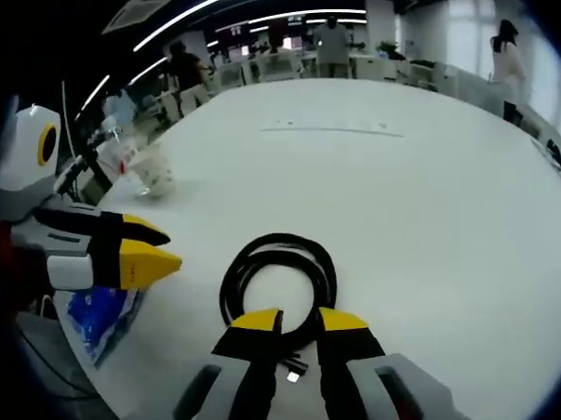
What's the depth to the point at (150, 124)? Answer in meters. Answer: 3.280
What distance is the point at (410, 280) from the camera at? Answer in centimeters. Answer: 14.6
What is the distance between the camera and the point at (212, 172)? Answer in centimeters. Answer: 32.5
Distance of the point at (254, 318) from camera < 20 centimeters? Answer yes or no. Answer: yes
